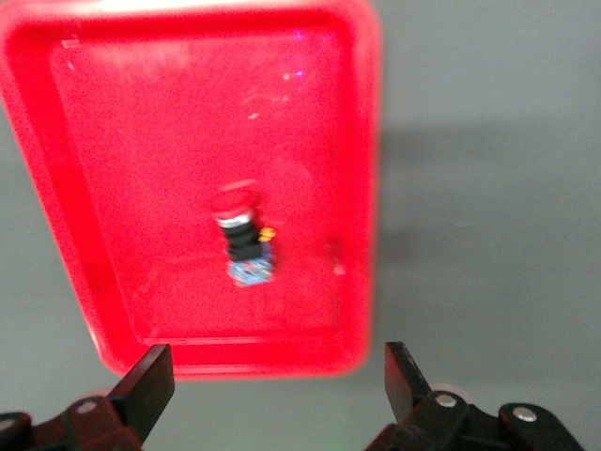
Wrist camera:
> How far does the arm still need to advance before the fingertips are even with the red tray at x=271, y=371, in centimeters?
The red tray at x=271, y=371: 20.0 centimeters.
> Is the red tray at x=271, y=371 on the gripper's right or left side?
Looks like left.
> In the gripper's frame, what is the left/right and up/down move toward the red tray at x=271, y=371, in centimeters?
Move 2.2 centimeters to the left and 10.1 centimeters down.
